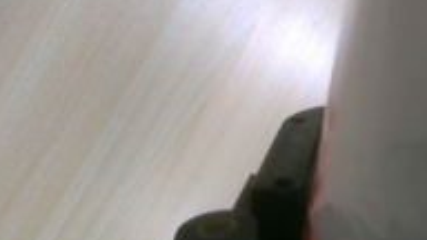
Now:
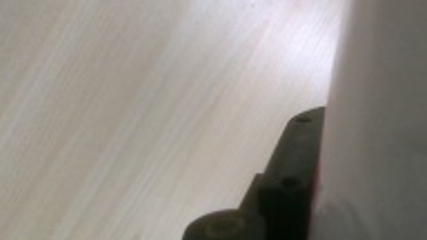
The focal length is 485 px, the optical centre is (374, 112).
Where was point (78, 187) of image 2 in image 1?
[61, 196]
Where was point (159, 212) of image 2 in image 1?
[144, 219]
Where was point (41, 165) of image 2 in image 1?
[21, 175]
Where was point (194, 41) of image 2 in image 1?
[180, 46]
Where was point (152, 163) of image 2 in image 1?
[137, 170]
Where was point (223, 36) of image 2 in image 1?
[210, 41]
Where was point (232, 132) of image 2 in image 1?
[219, 137]
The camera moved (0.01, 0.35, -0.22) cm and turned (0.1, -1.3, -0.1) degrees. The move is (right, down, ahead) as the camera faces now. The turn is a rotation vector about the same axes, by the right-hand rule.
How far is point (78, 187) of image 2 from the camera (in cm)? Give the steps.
Match in image 1: (61, 196)
Lens distortion: small
Corrected for the turn = (61, 196) rotated by (-0.1, 1.3, 0.1) degrees = (76, 195)
Parallax in y = 195 - 187 = 8 px, too small to triangulate
Depth ≈ 23.4 cm
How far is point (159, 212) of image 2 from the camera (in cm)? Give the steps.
Match in image 1: (144, 219)
Lens distortion: small
Corrected for the turn = (144, 219) rotated by (-0.1, 1.3, 0.1) degrees = (157, 218)
Parallax in y = 218 - 212 = 6 px, too small to triangulate
Depth ≈ 31.4 cm
